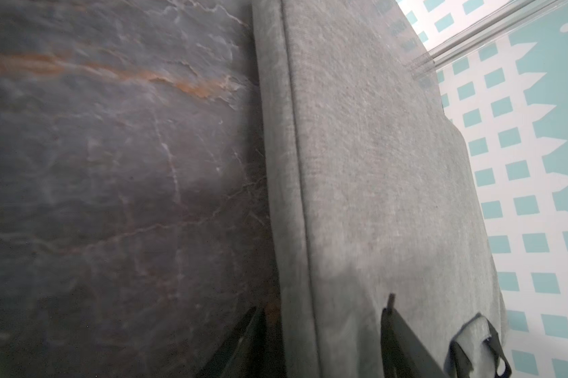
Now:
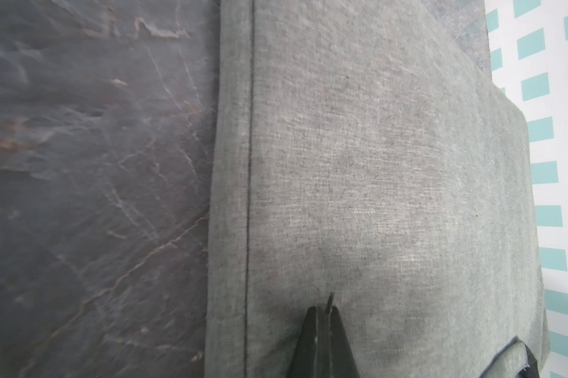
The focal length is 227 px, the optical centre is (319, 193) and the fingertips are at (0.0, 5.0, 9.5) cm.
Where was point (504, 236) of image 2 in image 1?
[462, 226]
